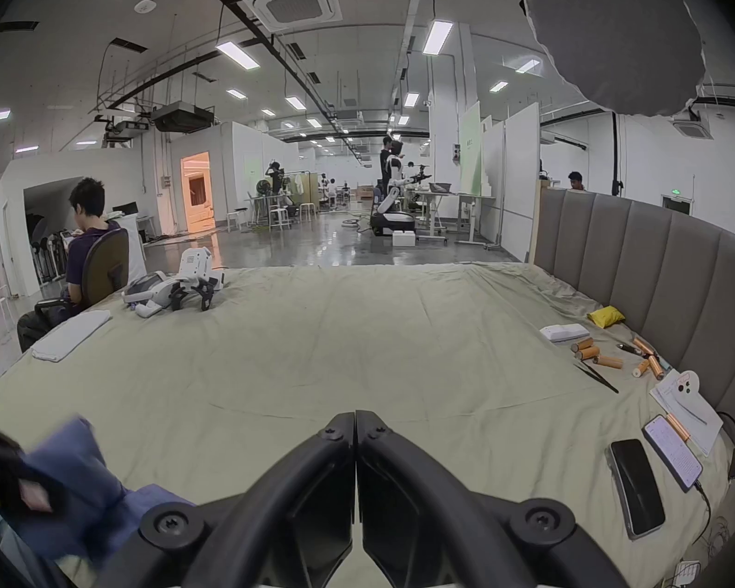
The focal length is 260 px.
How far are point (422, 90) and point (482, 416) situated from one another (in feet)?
24.44

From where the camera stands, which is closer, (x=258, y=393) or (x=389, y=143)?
(x=258, y=393)

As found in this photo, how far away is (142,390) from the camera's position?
364 mm

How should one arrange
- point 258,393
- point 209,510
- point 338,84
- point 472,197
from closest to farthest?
point 209,510 → point 258,393 → point 472,197 → point 338,84

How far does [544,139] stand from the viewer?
6.25m

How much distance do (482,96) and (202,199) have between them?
816.5cm

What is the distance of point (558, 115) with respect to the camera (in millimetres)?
5408

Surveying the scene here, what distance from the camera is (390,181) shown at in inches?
151.06

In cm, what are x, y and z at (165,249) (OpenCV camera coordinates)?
(-436.4, -100.7, 456.7)

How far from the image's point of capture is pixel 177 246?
4599 mm

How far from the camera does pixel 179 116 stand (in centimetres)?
435.3

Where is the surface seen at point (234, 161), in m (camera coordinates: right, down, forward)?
(-3.366, -3.433, 5.645)

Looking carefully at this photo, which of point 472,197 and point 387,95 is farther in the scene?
point 387,95

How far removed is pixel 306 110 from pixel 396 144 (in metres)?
4.25

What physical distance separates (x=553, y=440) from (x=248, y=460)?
42.8 cm

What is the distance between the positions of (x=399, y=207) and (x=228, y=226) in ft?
13.81

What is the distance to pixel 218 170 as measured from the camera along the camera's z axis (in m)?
5.77

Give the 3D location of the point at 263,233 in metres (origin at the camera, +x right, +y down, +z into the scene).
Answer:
(-2.097, -1.239, 4.976)

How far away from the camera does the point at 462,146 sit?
12.510 feet

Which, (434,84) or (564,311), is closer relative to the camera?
(564,311)

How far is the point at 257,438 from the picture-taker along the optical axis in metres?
0.31

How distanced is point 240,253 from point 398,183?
101.61 inches

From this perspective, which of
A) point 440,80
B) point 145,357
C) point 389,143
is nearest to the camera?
point 145,357
